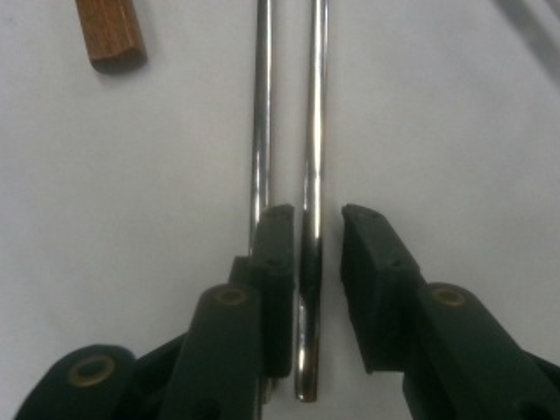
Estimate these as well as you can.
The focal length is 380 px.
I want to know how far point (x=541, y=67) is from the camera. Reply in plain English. I'd estimate 4.5 in.
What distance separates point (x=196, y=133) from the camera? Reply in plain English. Estimated at 4.6 in.
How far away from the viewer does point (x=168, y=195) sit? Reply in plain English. 4.6 in.
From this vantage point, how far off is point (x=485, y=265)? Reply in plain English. 4.4 in.
